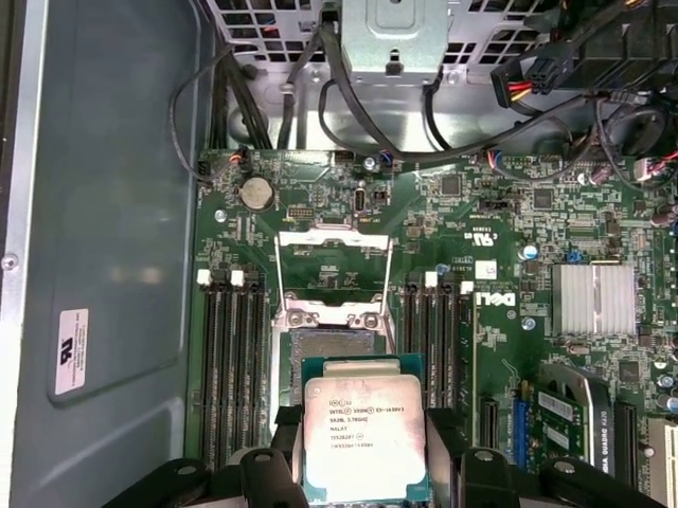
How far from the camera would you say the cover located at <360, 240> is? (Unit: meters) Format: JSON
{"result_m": 0.265}
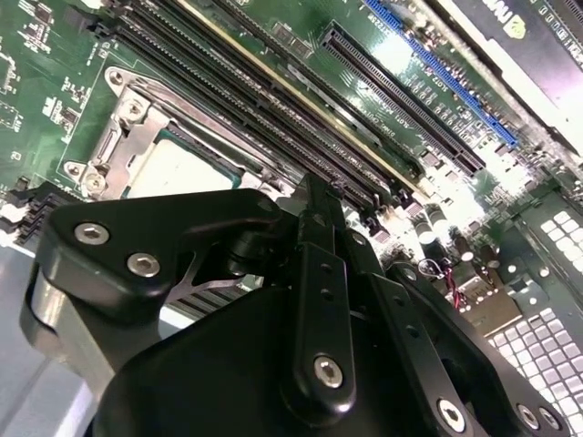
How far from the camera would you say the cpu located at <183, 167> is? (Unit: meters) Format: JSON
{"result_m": 0.166}
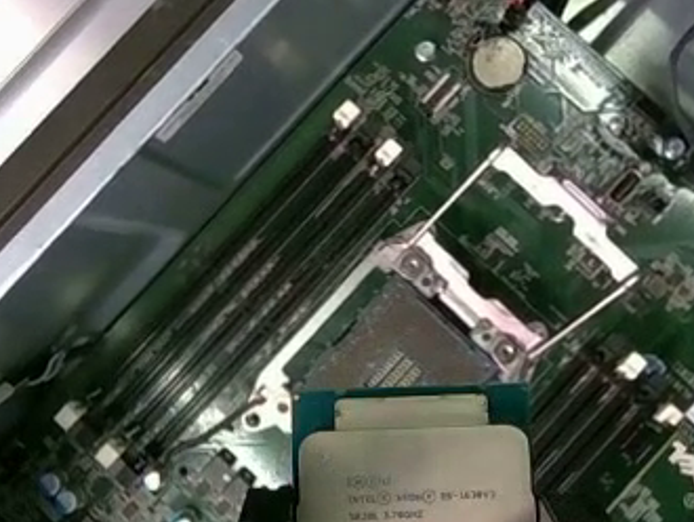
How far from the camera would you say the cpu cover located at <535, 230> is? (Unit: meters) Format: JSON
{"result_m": 0.312}
